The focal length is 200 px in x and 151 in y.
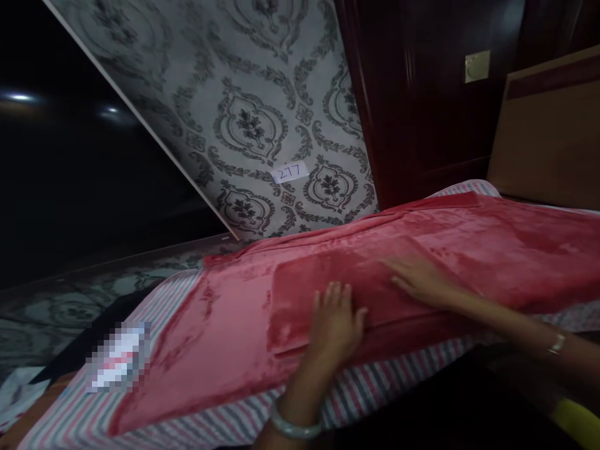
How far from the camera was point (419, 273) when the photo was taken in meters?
0.324

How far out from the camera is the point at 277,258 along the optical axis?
0.750 metres

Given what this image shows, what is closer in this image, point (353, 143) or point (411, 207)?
point (353, 143)

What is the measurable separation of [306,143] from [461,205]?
0.653 m

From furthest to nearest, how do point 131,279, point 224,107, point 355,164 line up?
point 131,279, point 355,164, point 224,107

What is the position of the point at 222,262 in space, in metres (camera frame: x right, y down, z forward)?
(-0.309, 0.200, 0.853)

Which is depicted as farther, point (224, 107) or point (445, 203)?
point (445, 203)

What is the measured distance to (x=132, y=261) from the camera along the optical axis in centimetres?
88.2

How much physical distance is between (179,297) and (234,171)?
1.937 ft

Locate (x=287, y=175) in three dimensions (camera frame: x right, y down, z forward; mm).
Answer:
(-41, -235, 732)

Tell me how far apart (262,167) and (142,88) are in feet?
1.201

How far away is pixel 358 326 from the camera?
308 millimetres

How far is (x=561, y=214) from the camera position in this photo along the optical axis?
1.695 feet

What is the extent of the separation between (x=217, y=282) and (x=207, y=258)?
174mm

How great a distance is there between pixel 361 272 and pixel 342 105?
670mm

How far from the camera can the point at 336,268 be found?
0.506 m

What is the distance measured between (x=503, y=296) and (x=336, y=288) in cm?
33.8

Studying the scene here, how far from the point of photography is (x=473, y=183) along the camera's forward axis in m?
0.803

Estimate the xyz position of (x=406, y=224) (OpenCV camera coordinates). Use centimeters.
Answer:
(39.7, -0.3, 70.5)

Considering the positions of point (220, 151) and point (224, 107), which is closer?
point (224, 107)

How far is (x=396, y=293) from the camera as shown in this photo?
37.6 centimetres

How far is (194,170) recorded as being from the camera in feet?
2.294

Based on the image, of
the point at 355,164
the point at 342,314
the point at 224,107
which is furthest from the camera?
the point at 355,164
